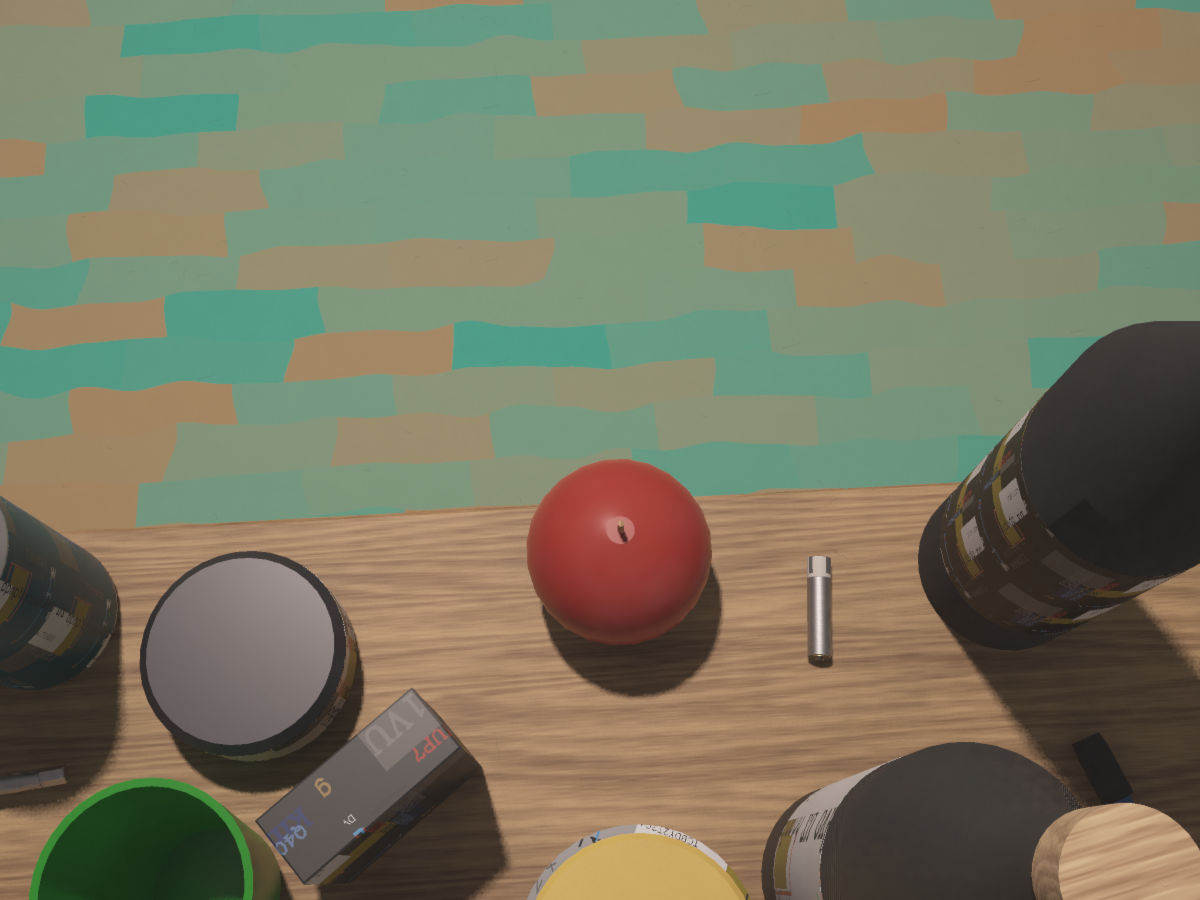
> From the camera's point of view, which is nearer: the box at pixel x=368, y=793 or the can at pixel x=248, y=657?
box
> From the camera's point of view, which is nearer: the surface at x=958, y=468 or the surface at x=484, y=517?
surface at x=484, y=517
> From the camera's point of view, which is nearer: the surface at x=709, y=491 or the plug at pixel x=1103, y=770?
plug at pixel x=1103, y=770
